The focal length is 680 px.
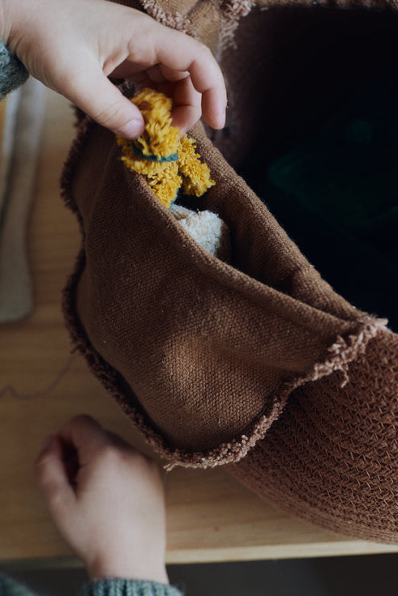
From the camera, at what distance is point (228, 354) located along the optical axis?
1.19 ft

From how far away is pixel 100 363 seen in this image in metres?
0.46

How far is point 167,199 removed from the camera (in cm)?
39

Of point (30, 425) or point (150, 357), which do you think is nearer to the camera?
point (150, 357)

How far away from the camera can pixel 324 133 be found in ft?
2.17

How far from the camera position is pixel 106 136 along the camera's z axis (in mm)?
438

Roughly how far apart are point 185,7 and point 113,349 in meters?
0.24

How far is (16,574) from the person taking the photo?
0.87 metres

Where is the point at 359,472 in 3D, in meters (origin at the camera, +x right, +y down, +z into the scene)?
(0.09, 0.10, 0.36)

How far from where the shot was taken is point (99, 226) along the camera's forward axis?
40cm

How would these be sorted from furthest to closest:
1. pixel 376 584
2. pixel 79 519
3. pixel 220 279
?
pixel 376 584, pixel 79 519, pixel 220 279

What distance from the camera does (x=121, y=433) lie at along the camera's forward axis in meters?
0.56

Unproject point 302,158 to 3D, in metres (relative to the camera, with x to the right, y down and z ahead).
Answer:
(0.10, -0.13, 0.65)

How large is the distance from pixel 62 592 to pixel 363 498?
0.64 metres

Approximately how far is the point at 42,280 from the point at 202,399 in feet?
1.03

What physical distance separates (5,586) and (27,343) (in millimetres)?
208

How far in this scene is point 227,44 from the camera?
0.53 meters

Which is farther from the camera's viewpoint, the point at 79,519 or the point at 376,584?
the point at 376,584

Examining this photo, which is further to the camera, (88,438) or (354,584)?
(354,584)

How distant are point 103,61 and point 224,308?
0.18 metres

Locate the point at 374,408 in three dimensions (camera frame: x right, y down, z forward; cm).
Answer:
(9, 6, 34)

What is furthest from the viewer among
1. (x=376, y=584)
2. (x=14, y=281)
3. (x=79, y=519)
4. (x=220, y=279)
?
(x=376, y=584)

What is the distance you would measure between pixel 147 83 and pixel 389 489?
296 millimetres
